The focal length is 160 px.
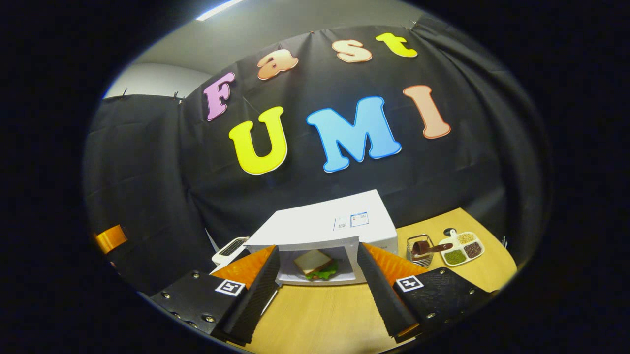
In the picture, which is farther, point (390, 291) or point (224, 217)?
point (224, 217)

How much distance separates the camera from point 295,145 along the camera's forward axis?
2.115 feet

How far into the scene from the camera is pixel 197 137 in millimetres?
723

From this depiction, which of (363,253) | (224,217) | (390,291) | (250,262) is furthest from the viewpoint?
(224,217)

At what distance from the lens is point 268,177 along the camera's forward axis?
691 millimetres

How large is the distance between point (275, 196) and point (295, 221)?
0.826 feet

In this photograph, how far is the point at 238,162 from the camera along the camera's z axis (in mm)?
701

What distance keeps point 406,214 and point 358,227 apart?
0.383 metres

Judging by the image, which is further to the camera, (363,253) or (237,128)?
(237,128)

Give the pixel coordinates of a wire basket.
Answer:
(421, 248)

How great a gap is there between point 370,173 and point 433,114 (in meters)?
0.447

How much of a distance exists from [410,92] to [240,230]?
3.871ft

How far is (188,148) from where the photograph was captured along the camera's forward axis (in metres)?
0.745

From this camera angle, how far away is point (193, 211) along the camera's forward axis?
2.472 feet

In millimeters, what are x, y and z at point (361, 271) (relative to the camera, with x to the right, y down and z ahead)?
(126, 288, 357)

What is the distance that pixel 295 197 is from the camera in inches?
27.03

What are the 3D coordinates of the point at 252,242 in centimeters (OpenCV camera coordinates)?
(-18.8, 20.8, 40.8)

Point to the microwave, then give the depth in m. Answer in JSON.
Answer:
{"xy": [325, 226], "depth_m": 0.404}

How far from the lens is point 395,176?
0.585 m
